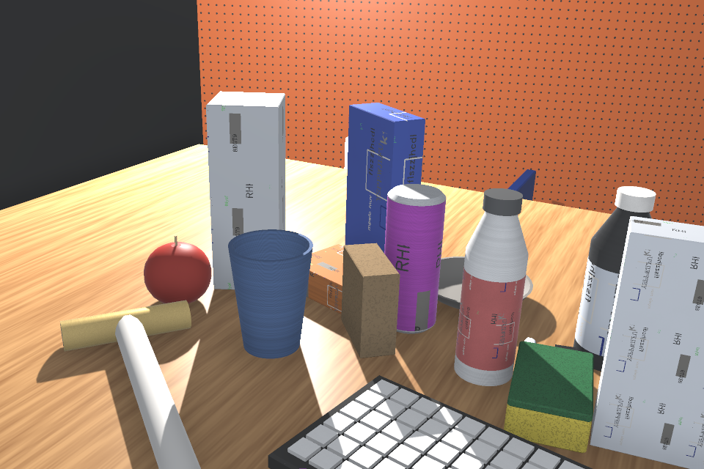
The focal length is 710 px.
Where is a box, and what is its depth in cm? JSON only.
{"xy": [378, 166], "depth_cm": 73.9}
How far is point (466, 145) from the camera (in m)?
2.88
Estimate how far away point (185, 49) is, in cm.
122.0
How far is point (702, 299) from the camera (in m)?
0.46
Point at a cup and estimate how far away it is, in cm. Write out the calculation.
Pixel: (270, 289)
Opposite edges: (270, 229), (270, 358)
Size in pixels = 358 - 229 = 129 px
Actual size ≈ 11.5 cm
Depth = focal length × actual size / size in pixels = 710 × 11.5 / 129 = 63.3 cm
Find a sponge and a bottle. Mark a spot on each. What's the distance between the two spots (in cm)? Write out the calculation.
Sponge: pixel (551, 396), depth ≈ 52.2 cm
Bottle: pixel (492, 292), depth ≈ 56.2 cm
Offset across the image ≈ 8.1 cm
Depth offset = 56.2 - 52.2 = 4.0 cm
Total distance = √(offset across the image² + depth offset²) = √(8.1² + 4.0²) = 9.0 cm
